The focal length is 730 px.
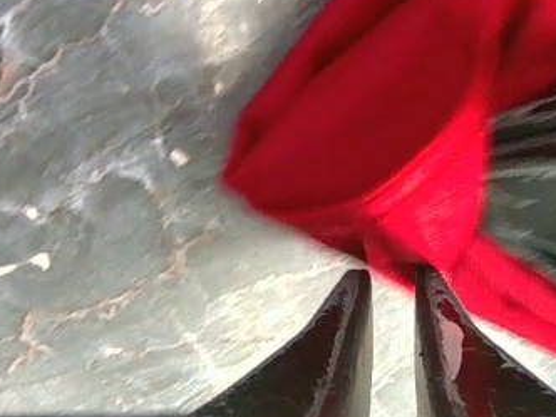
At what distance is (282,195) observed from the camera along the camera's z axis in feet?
0.448

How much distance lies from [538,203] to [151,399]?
9.5cm

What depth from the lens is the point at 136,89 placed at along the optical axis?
13.4cm

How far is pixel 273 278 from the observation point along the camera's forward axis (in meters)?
0.165

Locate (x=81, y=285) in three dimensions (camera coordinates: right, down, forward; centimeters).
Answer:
(-3.7, 1.5, 14.9)

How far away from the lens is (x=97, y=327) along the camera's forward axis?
15.5cm

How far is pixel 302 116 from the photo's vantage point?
13.4 cm

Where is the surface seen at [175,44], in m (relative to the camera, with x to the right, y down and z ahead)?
(-0.018, -0.029, 0.133)

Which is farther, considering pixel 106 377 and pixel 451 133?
pixel 106 377

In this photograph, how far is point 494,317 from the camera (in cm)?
17.1

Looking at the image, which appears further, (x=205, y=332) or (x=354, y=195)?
(x=205, y=332)

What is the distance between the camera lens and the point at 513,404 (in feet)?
0.252

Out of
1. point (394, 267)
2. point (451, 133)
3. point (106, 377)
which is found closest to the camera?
point (451, 133)

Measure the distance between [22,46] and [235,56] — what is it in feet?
0.117

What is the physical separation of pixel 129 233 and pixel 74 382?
36 millimetres

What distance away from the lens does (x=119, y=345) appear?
15.8 cm

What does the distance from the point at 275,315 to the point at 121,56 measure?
2.76 inches

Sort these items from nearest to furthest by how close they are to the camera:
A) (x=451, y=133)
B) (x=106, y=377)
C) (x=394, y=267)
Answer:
(x=451, y=133), (x=394, y=267), (x=106, y=377)

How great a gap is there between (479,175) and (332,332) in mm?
43

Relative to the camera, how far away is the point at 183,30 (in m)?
0.132

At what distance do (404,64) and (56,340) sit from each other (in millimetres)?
87

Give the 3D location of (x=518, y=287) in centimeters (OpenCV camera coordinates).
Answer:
(5.7, 1.9, 16.4)

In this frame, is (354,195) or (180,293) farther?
(180,293)
